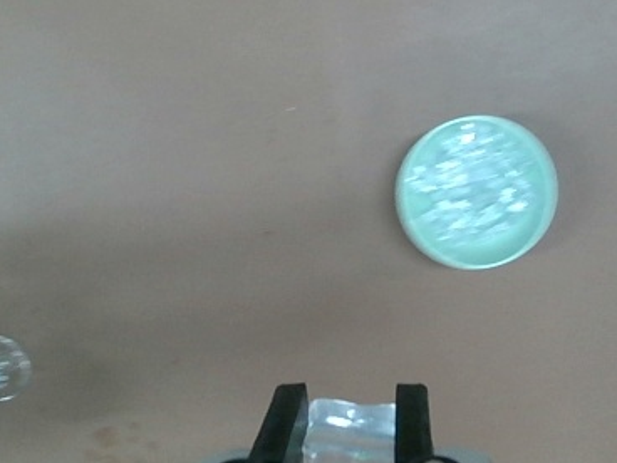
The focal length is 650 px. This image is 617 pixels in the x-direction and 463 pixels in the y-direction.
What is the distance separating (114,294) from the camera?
68.4 cm

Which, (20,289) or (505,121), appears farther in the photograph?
(20,289)

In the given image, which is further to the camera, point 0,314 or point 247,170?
point 0,314

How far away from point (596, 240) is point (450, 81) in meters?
0.20

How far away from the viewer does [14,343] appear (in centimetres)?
71.3

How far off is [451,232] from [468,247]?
2.1 cm

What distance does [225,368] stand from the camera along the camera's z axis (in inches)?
26.69

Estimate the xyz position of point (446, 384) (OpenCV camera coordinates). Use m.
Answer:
(0.138, 0.151, 0.641)

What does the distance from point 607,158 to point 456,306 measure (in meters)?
0.20

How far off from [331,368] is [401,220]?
177 millimetres

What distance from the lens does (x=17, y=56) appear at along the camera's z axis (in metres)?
0.66

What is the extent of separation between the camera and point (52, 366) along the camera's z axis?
0.71 m

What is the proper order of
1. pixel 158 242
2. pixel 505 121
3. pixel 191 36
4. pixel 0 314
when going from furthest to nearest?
pixel 0 314 → pixel 158 242 → pixel 191 36 → pixel 505 121

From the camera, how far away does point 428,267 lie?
2.041ft

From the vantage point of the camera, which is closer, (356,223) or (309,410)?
(309,410)

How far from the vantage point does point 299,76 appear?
610mm

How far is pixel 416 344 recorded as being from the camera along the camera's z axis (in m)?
0.64

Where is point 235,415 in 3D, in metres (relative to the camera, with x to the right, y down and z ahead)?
(-0.071, 0.185, 0.685)

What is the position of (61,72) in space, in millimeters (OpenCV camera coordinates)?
(-237, -154, 651)

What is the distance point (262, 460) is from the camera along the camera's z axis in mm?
128

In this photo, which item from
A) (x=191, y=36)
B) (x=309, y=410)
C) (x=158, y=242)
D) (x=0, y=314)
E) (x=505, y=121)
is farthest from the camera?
(x=0, y=314)

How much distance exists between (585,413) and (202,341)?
0.39 m

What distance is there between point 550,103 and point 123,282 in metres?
0.45
